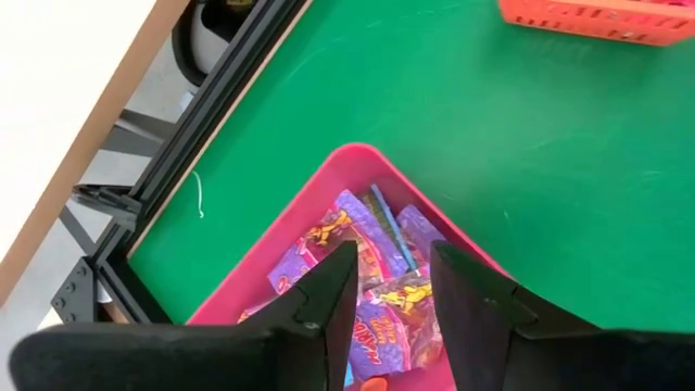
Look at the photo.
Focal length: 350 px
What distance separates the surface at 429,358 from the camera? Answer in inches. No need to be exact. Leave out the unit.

8

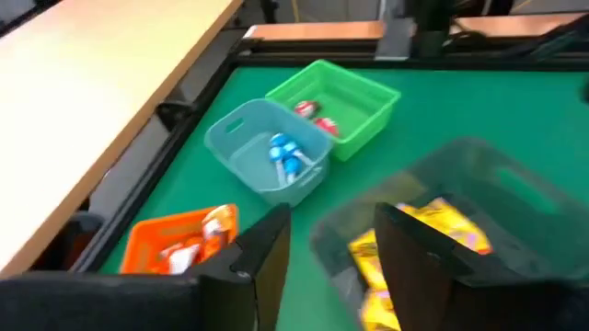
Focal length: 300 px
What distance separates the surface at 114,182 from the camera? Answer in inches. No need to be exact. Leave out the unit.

18

